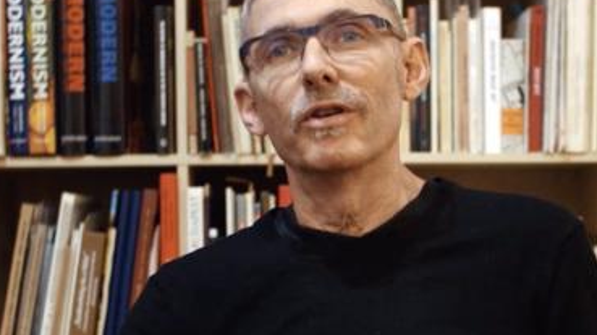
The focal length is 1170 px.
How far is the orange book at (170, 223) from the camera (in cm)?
179.6
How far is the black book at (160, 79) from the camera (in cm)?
179.0
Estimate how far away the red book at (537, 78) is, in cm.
181.2
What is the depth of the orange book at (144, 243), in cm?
180.6
